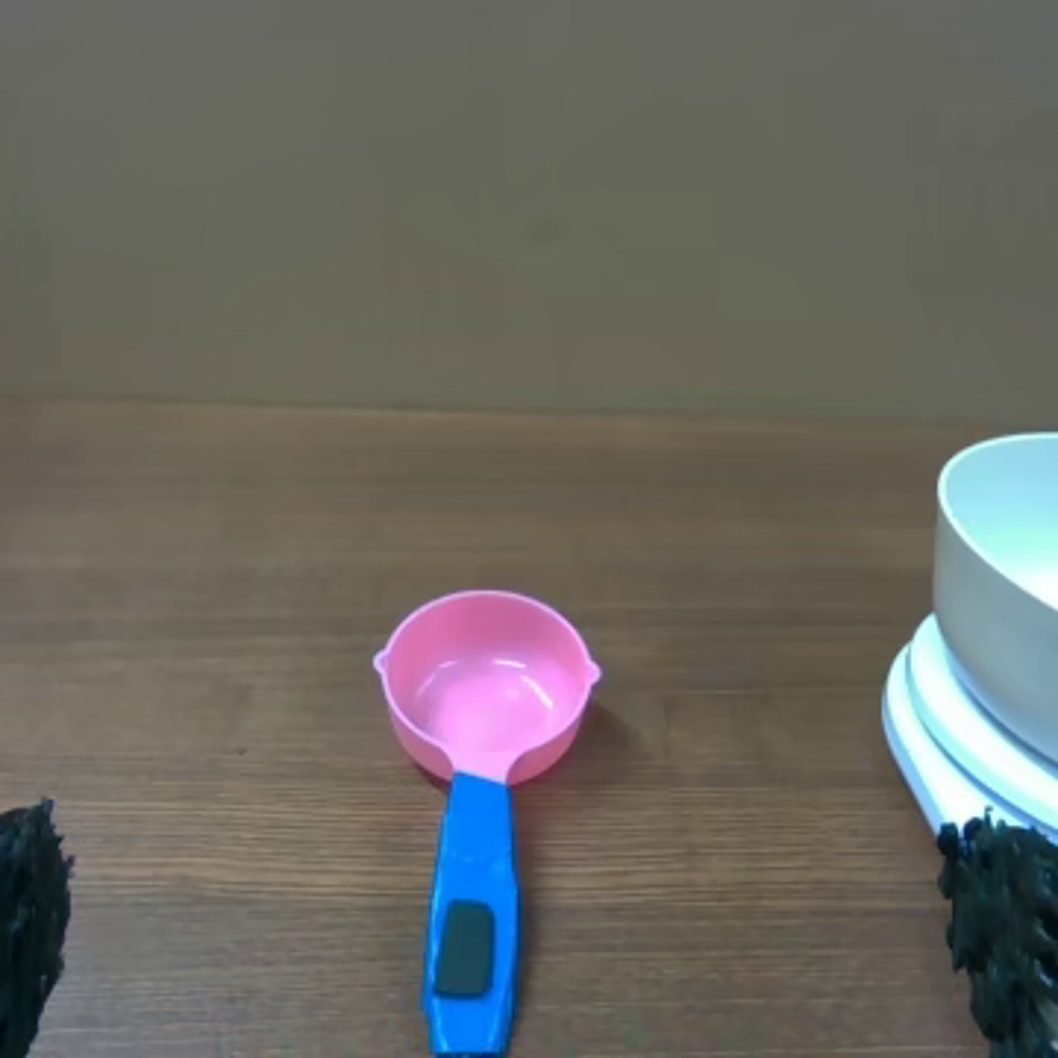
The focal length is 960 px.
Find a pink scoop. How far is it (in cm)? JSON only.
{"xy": [486, 665], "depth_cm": 36.9}
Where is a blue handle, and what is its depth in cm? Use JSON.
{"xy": [474, 891], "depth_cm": 27.3}
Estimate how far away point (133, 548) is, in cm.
45.7
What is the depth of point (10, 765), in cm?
33.1
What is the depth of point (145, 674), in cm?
37.7
